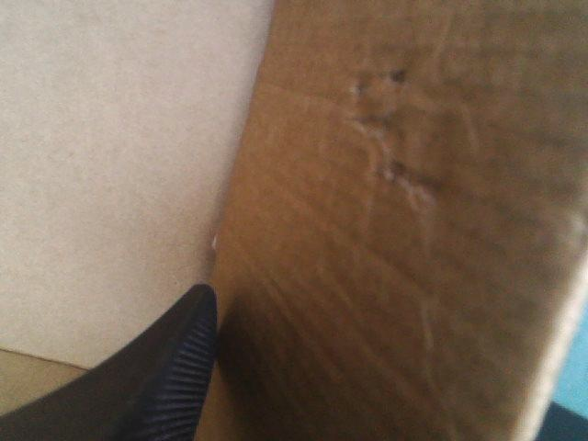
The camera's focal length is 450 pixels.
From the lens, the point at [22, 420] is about 6.2 centimetres away.
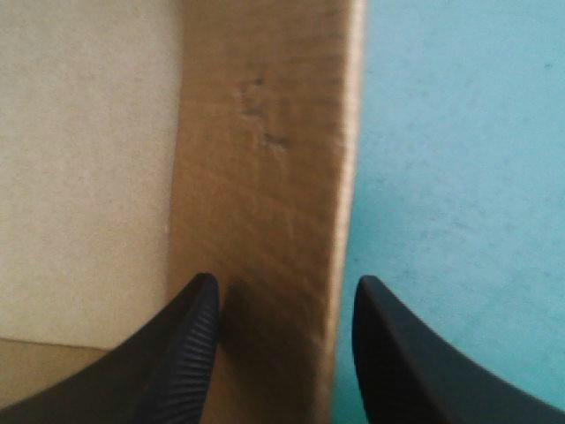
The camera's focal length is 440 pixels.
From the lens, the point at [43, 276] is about 19.1 centimetres away.
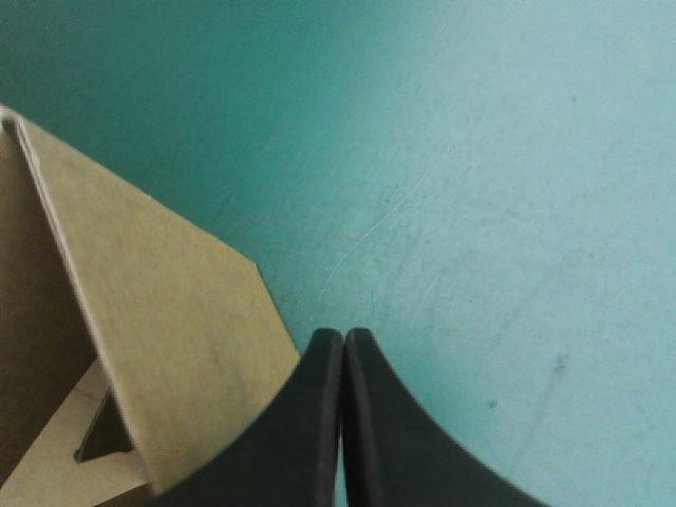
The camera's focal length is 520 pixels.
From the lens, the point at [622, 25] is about 29.8 centimetres away.
